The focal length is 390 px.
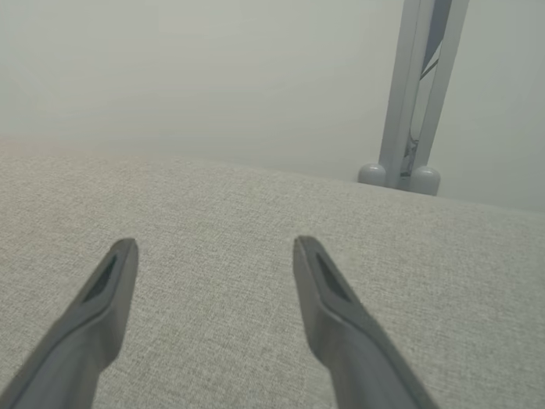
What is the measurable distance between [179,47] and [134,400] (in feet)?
1.906

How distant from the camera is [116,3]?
608mm

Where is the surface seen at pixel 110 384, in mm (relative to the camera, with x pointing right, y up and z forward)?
(-74, -82, 164)

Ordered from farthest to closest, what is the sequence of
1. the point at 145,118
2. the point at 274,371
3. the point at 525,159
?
the point at 145,118, the point at 525,159, the point at 274,371

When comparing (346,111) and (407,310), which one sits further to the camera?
(346,111)

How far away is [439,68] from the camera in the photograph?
53.9cm

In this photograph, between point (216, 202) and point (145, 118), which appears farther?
point (145, 118)

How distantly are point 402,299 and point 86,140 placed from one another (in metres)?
0.773

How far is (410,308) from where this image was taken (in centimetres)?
21.1

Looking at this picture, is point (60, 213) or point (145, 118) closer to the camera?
point (60, 213)

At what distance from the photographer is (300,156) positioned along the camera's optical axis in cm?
65.8

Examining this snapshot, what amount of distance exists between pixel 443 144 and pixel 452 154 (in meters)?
0.020

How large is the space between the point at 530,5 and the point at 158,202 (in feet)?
1.536

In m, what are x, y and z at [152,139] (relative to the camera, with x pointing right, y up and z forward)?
(-0.238, 0.129, 0.738)

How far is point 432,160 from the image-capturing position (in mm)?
609

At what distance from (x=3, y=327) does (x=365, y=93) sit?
52.5cm

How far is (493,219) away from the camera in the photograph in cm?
30.2

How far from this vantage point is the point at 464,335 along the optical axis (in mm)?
198

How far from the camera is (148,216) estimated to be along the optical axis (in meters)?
0.281

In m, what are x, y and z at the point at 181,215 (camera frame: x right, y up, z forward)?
(-0.068, -0.008, 0.282)

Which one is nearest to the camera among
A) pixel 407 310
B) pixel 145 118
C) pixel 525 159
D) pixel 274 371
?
pixel 274 371

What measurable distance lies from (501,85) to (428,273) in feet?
1.294

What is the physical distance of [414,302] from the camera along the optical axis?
0.215 meters
